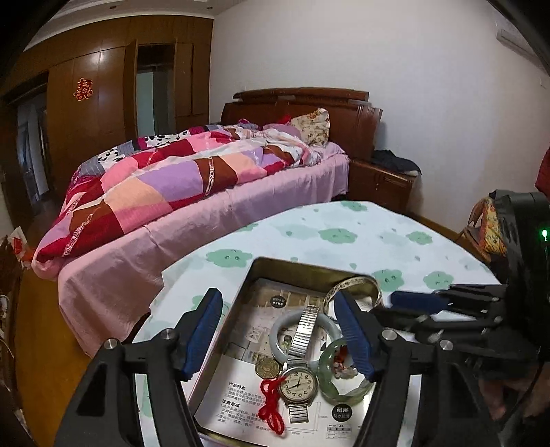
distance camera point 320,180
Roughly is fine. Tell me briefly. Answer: In this image, the depth of point 320,180 is roughly 131 cm.
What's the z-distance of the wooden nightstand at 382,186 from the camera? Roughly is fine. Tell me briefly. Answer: The camera is separated from the wooden nightstand at 382,186 by 144 cm.
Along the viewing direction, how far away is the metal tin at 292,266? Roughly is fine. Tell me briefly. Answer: Looking through the camera, the metal tin at 292,266 is about 25 cm away.
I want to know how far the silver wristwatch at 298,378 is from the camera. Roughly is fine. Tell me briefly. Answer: The range from the camera to the silver wristwatch at 298,378 is 15 cm.
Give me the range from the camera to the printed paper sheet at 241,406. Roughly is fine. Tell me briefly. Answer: The distance from the camera to the printed paper sheet at 241,406 is 14 cm.
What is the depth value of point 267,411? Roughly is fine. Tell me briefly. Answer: The z-distance from the camera to point 267,411 is 13 cm.
